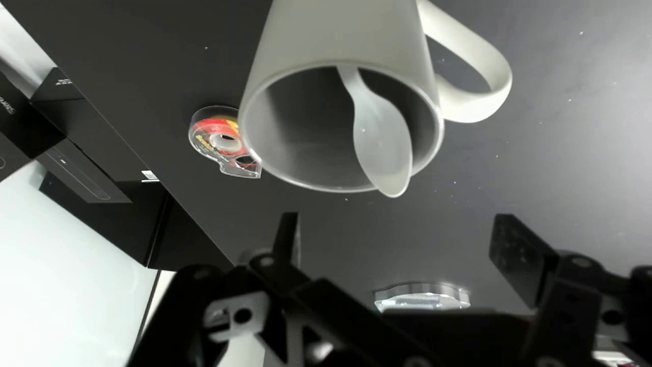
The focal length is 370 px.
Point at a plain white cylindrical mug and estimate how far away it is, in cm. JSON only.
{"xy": [322, 34], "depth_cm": 13.6}
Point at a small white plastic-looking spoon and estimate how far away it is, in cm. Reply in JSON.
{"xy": [385, 147], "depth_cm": 16.8}
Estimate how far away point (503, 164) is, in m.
0.376
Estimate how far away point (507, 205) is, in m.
0.443
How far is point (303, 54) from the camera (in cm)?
13.3
